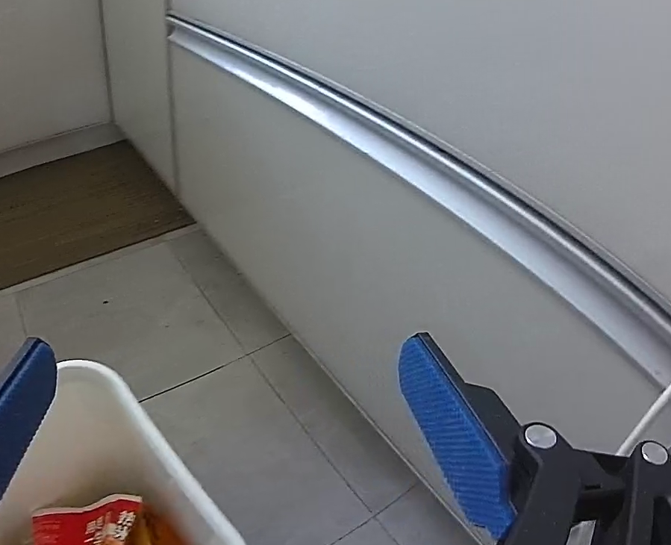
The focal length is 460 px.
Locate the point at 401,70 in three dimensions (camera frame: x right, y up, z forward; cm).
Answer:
(5.1, 13.8, 29.9)

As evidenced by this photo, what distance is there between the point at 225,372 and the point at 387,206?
1.221 feet

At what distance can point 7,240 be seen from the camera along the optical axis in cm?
71.1

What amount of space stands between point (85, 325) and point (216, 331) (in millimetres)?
203

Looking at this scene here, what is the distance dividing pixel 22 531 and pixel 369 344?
0.41 metres

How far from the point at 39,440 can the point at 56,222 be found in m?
0.61

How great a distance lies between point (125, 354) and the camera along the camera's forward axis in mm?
604

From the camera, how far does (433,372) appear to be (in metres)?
0.10

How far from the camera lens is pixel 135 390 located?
22.38 inches

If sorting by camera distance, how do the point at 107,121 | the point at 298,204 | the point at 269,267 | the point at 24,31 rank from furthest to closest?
1. the point at 107,121
2. the point at 24,31
3. the point at 269,267
4. the point at 298,204

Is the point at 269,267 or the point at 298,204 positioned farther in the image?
the point at 269,267

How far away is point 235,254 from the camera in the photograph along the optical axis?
636mm

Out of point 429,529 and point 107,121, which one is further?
point 107,121

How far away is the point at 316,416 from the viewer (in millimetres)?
594

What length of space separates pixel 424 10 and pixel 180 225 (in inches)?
26.36

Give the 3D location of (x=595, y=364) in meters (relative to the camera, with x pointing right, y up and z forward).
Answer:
(0.169, -0.061, 0.256)

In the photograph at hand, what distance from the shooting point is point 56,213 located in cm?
78.9

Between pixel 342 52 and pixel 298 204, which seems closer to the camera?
pixel 342 52

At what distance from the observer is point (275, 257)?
0.54m

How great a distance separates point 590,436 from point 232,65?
485 millimetres

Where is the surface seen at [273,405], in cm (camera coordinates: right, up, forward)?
(-7.6, -17.7, 59.5)

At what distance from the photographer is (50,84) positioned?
2.543ft

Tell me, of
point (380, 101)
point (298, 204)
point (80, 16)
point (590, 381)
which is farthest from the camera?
point (80, 16)
